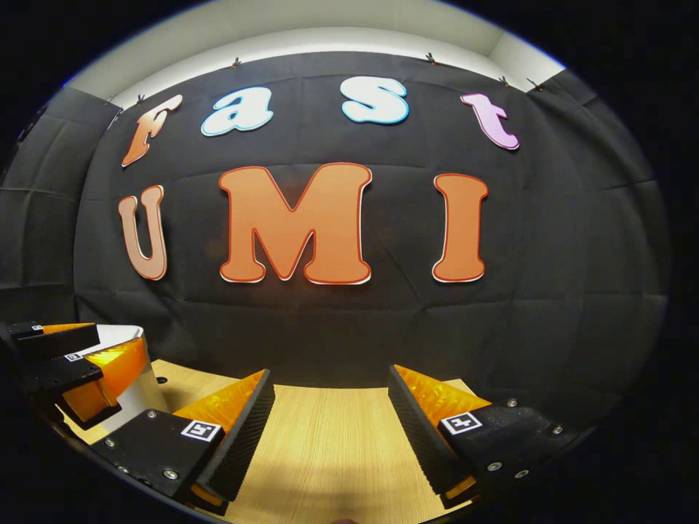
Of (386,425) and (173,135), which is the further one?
(173,135)

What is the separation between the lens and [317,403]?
0.510 metres

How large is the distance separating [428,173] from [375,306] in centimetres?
38.1

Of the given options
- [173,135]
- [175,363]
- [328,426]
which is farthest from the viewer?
[175,363]

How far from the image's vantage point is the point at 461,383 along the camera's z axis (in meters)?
0.568

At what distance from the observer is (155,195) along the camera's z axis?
17.14 inches

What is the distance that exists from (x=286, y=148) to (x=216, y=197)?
8.75 inches

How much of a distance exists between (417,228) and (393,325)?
0.267 metres

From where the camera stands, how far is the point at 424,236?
0.511 meters

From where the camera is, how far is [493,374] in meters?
0.583

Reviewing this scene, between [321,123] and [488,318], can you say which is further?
[488,318]

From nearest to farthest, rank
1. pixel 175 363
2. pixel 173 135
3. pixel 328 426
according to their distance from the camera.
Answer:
1. pixel 328 426
2. pixel 173 135
3. pixel 175 363

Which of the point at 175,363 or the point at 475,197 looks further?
the point at 175,363

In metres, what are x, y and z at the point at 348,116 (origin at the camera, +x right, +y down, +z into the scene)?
(0.011, -0.428, 0.488)

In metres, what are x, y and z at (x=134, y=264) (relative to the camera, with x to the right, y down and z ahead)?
(-0.672, 0.002, 0.493)

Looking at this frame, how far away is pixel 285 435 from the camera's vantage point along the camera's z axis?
363 millimetres

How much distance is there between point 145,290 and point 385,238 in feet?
2.403

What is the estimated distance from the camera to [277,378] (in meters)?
0.573

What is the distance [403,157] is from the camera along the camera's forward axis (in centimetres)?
49.6

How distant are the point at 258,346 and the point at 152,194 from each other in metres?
0.568

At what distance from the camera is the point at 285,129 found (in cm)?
48.4

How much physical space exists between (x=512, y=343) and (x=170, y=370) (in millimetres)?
1145

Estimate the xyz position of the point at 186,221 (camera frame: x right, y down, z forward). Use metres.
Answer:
(-0.422, -0.126, 0.487)
